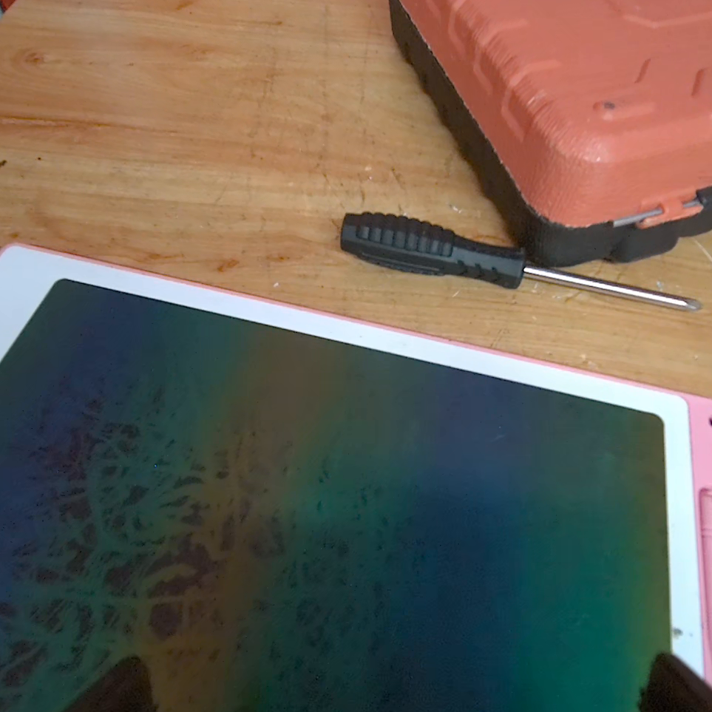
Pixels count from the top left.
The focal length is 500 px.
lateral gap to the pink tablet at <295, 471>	left 3 centimeters
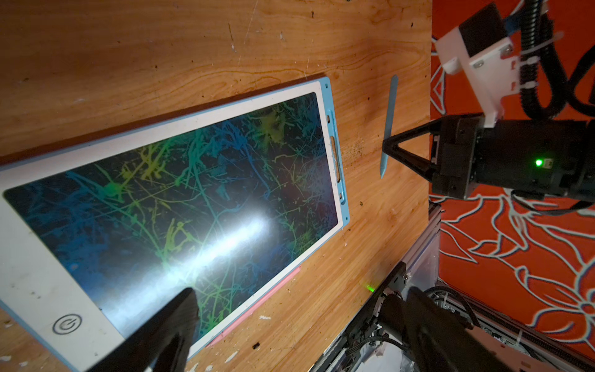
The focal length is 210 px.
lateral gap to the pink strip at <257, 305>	left 5 centimeters
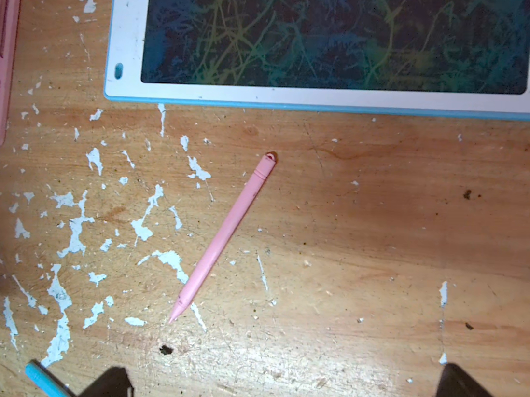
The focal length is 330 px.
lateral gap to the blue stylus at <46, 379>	left 17 centimeters
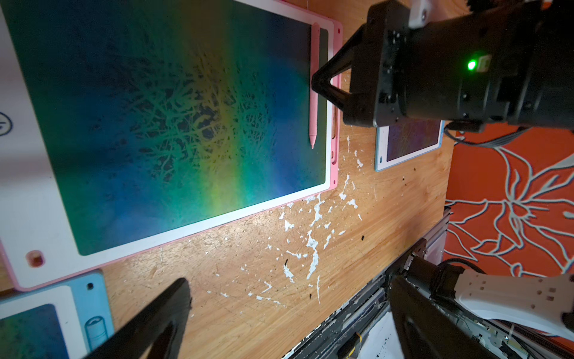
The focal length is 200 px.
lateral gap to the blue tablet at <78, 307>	left 14 centimeters
